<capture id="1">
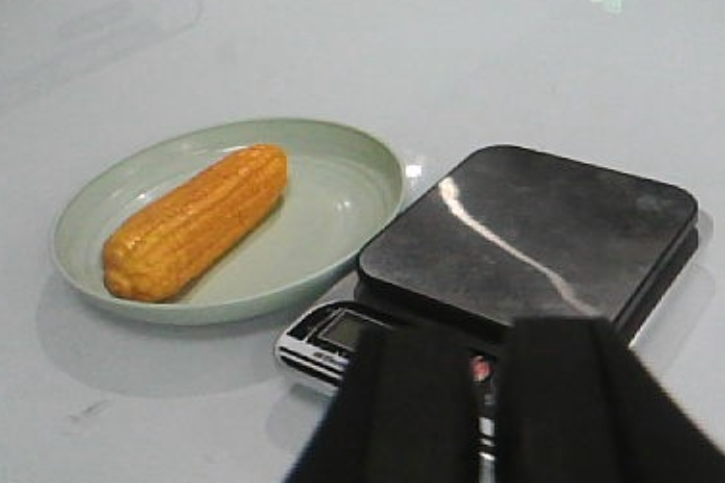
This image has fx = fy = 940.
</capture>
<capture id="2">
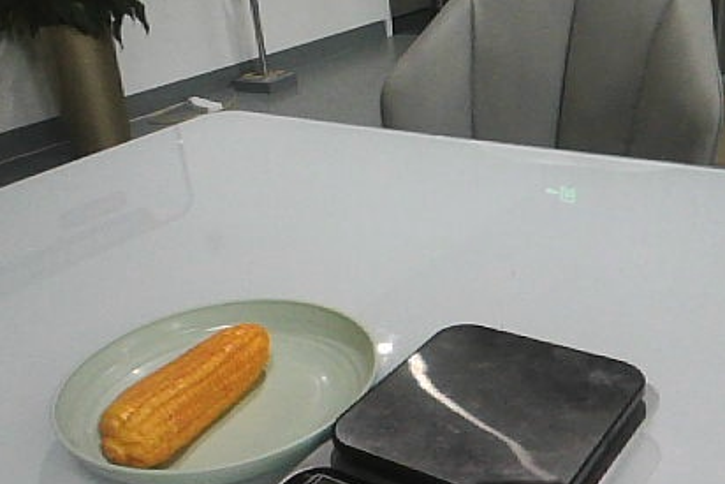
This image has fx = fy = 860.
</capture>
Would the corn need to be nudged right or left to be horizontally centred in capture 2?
right

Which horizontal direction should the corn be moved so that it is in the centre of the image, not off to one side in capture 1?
right

